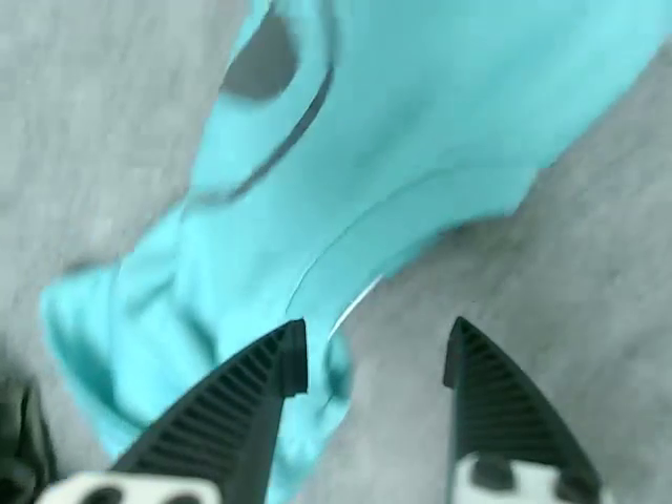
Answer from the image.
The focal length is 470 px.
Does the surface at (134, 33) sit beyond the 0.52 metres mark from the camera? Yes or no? No
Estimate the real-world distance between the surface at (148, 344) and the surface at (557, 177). 0.185 metres
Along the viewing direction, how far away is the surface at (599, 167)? 0.192 metres
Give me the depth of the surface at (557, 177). 0.194 metres
